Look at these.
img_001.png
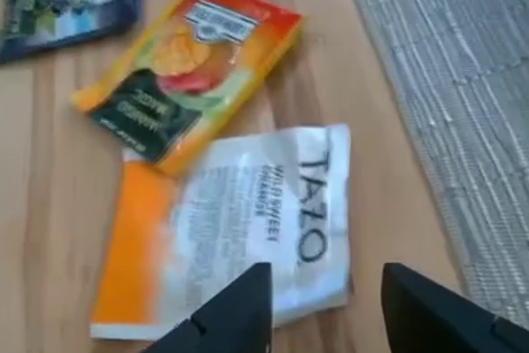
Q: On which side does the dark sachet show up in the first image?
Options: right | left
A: left
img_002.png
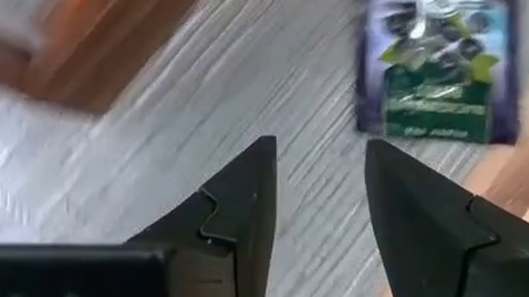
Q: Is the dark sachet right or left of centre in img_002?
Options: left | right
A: right
